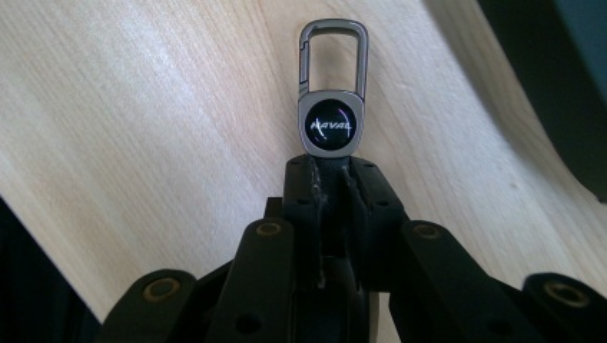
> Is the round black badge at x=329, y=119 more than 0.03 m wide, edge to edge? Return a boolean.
False
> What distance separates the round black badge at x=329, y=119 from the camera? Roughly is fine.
9 cm.
